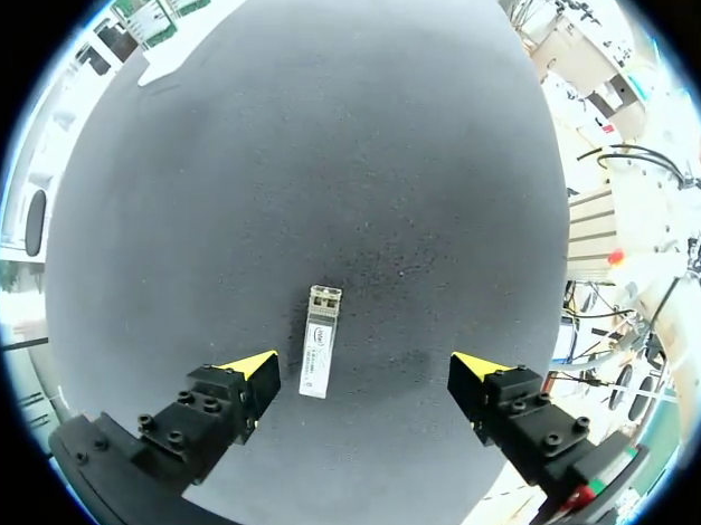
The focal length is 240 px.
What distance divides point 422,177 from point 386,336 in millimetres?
83

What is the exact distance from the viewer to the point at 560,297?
107 mm

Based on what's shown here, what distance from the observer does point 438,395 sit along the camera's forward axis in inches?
4.04

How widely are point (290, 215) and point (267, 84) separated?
104 mm

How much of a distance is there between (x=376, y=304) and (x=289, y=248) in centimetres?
4.9

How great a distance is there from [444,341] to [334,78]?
171 mm

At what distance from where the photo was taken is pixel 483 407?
0.063 m

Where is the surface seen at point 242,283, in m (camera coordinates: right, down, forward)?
(-0.054, 0.010, 0.109)

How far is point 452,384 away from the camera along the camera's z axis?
0.308ft

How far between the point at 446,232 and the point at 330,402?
0.341 feet

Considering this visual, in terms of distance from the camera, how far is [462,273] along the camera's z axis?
109 mm

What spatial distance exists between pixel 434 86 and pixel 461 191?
8.3 centimetres

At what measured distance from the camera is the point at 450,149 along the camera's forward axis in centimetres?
11.5

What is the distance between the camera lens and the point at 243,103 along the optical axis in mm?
119

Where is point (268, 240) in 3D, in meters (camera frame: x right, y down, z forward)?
(-0.040, -0.011, 0.111)

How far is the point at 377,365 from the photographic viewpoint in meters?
0.105

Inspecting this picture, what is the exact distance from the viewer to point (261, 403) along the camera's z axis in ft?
0.251

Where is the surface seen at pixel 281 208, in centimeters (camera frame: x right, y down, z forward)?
(-3.5, -2.7, 11.2)
